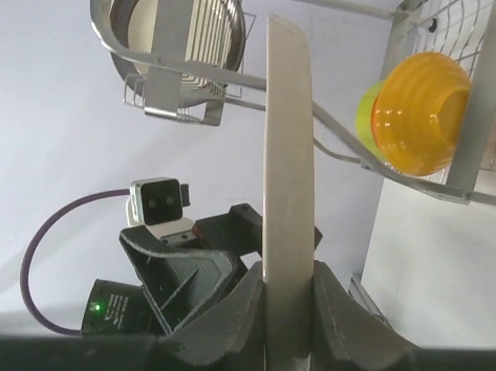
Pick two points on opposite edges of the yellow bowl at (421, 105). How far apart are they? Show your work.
True size ≈ 8.3 cm
Opposite edges: (375, 102), (460, 123)
Apparent size = √((460 − 375)² + (123 − 102)²) = 88 px
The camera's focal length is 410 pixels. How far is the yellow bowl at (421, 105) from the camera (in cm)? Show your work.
Depth = focal length × true size ÷ apparent size = 410 × 8.3 ÷ 88 = 38.7 cm
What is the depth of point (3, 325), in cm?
94.9
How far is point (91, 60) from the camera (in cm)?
83.6
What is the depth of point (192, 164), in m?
0.892
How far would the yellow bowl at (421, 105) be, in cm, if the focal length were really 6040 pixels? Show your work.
Depth = focal length × true size ÷ apparent size = 6040 × 8.3 ÷ 88 = 569.7 cm
